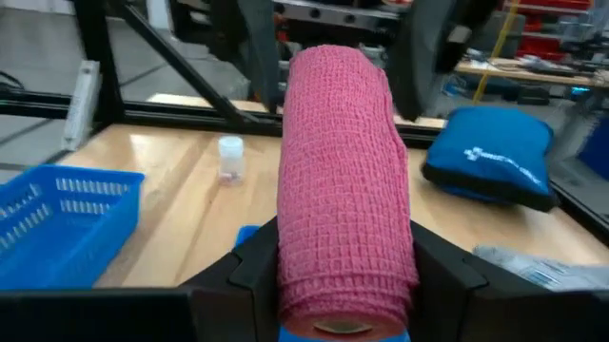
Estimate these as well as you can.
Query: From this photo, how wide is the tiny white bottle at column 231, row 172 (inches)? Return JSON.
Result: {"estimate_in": 1.2}
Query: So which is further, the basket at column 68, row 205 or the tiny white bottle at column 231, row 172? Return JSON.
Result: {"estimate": "tiny white bottle"}
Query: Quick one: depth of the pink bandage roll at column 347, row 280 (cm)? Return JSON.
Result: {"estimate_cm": 7.2}
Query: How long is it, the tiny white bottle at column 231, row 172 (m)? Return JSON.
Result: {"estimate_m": 0.065}
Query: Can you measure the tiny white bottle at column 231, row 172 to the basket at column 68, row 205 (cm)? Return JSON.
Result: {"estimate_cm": 17.7}
